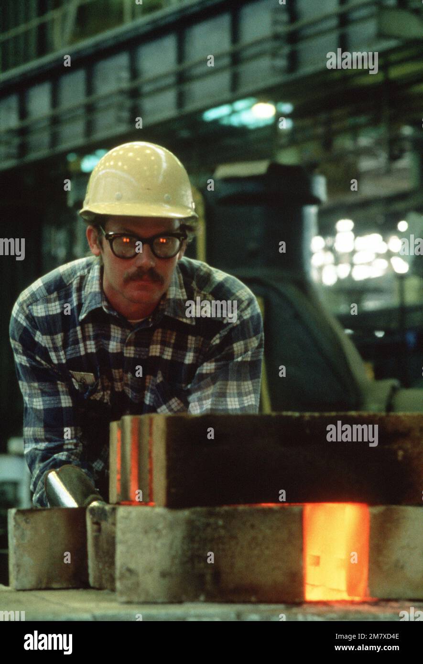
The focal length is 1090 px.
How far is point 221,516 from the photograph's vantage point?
347 centimetres

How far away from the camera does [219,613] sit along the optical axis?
322cm

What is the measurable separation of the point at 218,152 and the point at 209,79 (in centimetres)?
270

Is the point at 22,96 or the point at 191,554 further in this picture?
the point at 22,96

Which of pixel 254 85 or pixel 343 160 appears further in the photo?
pixel 343 160

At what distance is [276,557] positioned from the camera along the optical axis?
3.51 metres

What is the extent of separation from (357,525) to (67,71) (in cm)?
1202

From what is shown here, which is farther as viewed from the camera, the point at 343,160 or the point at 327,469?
the point at 343,160

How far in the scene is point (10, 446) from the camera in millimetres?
13320

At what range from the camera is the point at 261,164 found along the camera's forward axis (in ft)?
33.9

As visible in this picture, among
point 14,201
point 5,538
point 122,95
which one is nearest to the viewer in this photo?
point 5,538

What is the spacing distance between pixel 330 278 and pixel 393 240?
2.60 metres

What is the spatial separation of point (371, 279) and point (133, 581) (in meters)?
19.7

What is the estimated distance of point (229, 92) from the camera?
12.5 meters

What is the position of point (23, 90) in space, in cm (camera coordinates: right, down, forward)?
(-267, -344, 1554)

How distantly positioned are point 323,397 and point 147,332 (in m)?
5.43

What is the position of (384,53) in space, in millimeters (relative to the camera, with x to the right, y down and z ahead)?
(1728, -2789, 10953)

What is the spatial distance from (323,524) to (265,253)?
6677 millimetres

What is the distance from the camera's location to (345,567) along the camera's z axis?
3791 mm

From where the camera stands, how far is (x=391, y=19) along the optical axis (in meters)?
10.7

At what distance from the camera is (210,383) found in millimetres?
4645

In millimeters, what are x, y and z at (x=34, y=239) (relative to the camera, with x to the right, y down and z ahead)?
(-2678, -1404, 16516)

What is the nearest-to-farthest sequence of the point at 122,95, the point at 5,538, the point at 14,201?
1. the point at 5,538
2. the point at 122,95
3. the point at 14,201
